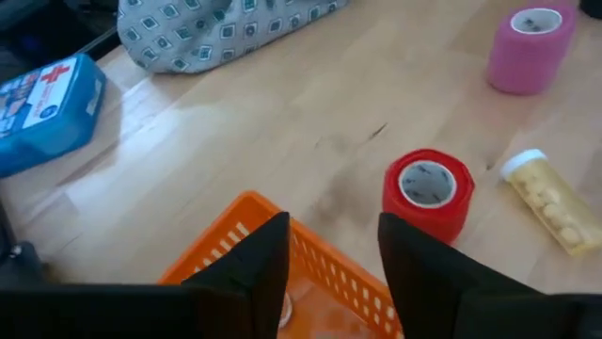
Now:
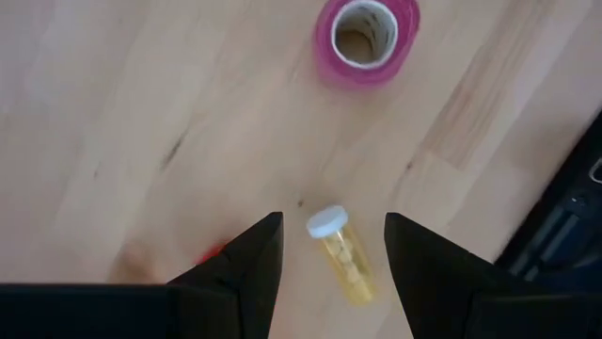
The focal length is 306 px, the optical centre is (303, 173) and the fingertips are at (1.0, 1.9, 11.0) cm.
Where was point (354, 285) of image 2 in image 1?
[562, 227]
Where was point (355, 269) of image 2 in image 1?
[561, 210]
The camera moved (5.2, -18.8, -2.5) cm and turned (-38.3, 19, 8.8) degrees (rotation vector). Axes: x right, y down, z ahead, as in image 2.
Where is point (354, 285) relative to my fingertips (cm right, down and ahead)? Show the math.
In image 1: (562, 227)
Lens distortion: small
Corrected for the turn = (562, 227) rotated by (38.3, -19, -8.8) degrees = (433, -15)
Shift in y = -15 - 285 = -300 px
Pixels from centre = -15 - 173 = -188 px
Depth = (focal length · move down - pixels from centre · move ahead) / shift = (306 · (-18.8) - (-188) · (-2.5)) / (-300) = (-5752.8 - 470) / (-300) = -6222.8 / (-300) = 20.7 cm
Right of the camera = (x - centre x) · depth / focal length = (354 - 303) · 20.7 / 306 = 3.5 cm
Down from the camera = (y - centre y) · depth / focal length = (285 - 173) · 20.7 / 306 = 7.6 cm
Offset = (right, down, depth) - fingertips = (3.5, 7.6, 20.7) - (1.0, 1.9, 11.0) = (2.5, 5.7, 9.7) cm
Between the fingers? no
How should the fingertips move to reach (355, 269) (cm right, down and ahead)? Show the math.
In image 1: (561, 210)
Lens distortion: small
Corrected for the turn = (561, 210) rotated by (38.3, -19, -8.8) degrees = (436, -35)
Shift in y = -35 - 269 = -304 px
Pixels from centre = -35 - 173 = -208 px
Depth = (focal length · move down - pixels from centre · move ahead) / shift = (306 · (-18.8) - (-208) · (-2.5)) / (-304) = (-5752.8 - 520) / (-304) = -6272.8 / (-304) = 20.6 cm
Right of the camera = (x - centre x) · depth / focal length = (355 - 303) · 20.6 / 306 = 3.5 cm
Down from the camera = (y - centre y) · depth / focal length = (269 - 173) · 20.6 / 306 = 6.5 cm
Offset = (right, down, depth) - fingertips = (3.5, 6.5, 20.6) - (1.0, 1.9, 11.0) = (2.5, 4.6, 9.6) cm
Between the fingers? no
